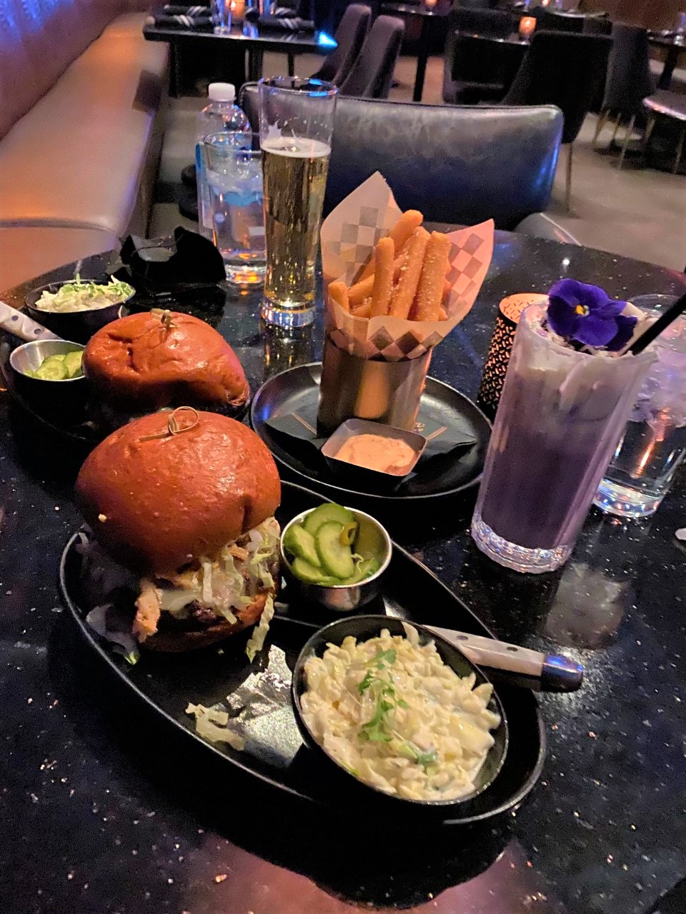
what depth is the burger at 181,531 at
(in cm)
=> Estimated at 47.6 cm.
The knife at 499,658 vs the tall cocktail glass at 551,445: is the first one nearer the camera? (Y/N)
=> Y.
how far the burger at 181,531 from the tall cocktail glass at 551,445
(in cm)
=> Close to 23.2 cm.
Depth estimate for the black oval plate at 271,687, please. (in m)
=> Somewhere near 0.493 m.
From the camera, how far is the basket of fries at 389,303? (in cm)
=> Depth: 65.9 cm.
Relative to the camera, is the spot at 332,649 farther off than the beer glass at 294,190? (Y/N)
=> N.
